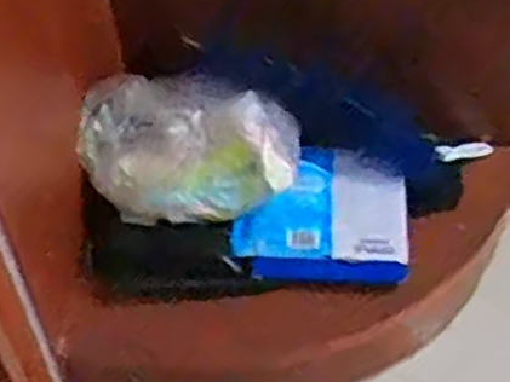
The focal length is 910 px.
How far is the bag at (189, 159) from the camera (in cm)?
91.9
